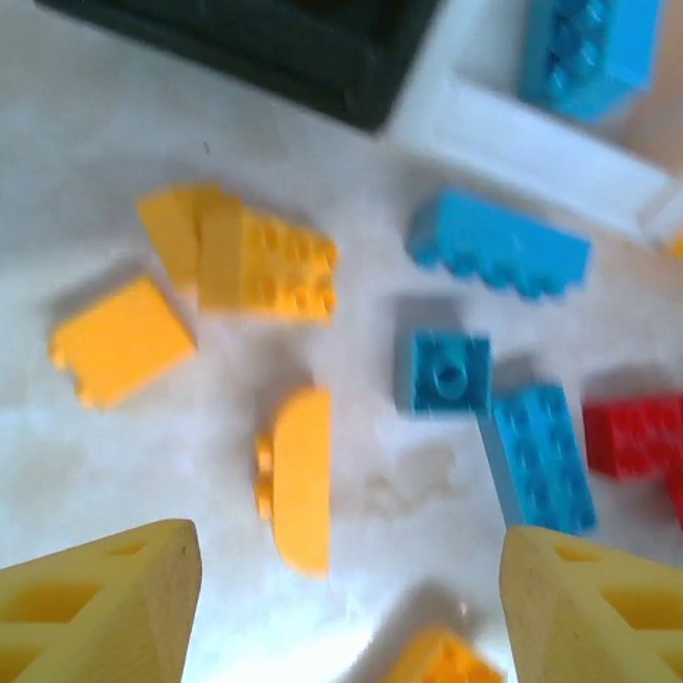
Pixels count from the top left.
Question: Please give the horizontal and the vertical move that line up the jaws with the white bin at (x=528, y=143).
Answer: That's 6.1 centimetres to the right and 5.0 centimetres up.

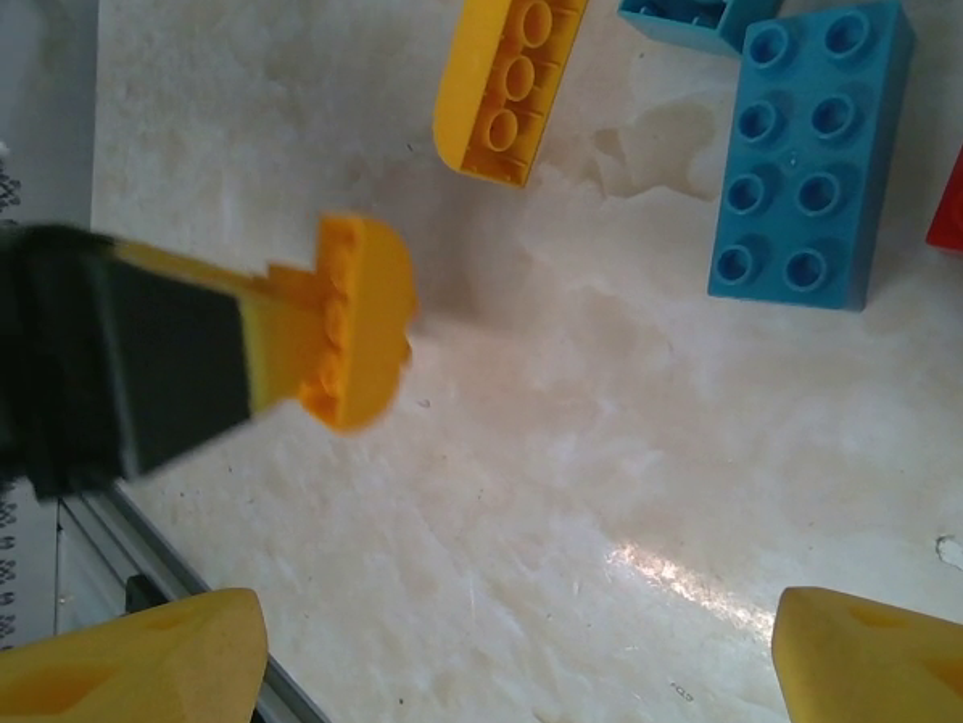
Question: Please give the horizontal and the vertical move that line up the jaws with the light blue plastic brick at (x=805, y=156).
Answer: That's 6.4 centimetres to the right and 5.6 centimetres up.

